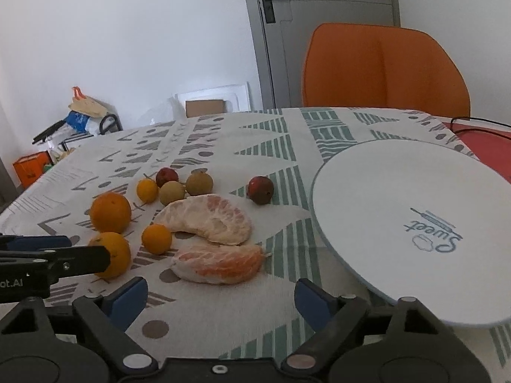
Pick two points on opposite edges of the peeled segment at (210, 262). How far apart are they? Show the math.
True size: about 6.2 cm
Edges: (173, 260), (262, 266)
Size in the image = sqrt((262 - 173)^2 + (266 - 260)^2) = 89 px
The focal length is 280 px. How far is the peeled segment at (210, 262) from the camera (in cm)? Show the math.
Distance = focal length * true size / size in the image = 280 * 6.2 / 89 = 19.5 cm
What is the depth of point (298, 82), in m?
1.44
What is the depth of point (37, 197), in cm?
36.8
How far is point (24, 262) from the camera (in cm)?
10.6
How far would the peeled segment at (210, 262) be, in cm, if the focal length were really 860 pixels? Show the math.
Distance = focal length * true size / size in the image = 860 * 6.2 / 89 = 59.9 cm
